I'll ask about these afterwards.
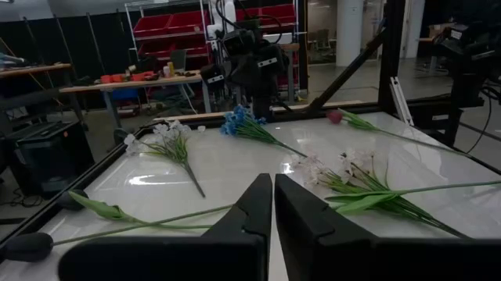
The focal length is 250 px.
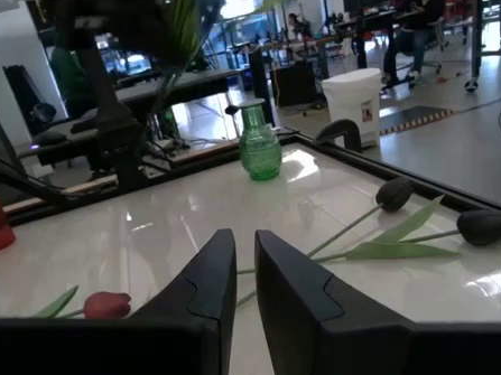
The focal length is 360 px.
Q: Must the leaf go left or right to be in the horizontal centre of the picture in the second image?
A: left
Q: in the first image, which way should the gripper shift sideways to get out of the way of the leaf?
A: right
